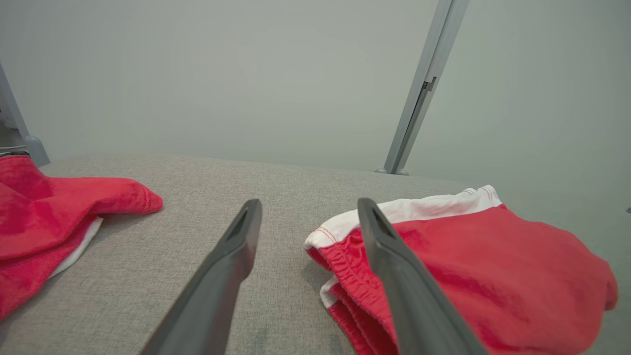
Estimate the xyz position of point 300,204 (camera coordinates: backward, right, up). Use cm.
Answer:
(-28.6, -1.7, -1.7)

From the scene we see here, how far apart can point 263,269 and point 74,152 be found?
75.8 cm

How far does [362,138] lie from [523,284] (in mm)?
531

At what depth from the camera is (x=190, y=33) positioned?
1.654ft

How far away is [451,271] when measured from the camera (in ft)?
0.568

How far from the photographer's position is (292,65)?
0.554 metres

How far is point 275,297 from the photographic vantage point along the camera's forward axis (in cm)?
18.1

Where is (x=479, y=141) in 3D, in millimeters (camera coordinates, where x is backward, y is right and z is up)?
(-693, 482, 142)

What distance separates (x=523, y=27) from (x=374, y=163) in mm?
478

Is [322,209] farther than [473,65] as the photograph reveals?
No

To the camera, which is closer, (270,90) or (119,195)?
(119,195)

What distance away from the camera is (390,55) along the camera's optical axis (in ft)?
1.825

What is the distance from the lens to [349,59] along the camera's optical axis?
21.88 inches

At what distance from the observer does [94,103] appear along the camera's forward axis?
56.2cm

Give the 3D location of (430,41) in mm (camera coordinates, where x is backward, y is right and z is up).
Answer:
(-548, 268, 346)

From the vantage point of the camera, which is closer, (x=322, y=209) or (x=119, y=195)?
(x=119, y=195)

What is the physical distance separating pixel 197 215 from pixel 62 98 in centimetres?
63.0

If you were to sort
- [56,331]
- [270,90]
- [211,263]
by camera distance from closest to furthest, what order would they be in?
1. [211,263]
2. [56,331]
3. [270,90]

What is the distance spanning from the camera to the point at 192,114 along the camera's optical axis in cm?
59.6

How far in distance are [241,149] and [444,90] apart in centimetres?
55.5

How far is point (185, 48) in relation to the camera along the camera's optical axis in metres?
0.519

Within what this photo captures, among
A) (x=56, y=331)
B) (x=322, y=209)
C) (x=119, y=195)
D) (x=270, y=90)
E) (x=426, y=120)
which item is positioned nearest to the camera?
(x=56, y=331)

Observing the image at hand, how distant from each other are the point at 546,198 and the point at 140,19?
88.7cm
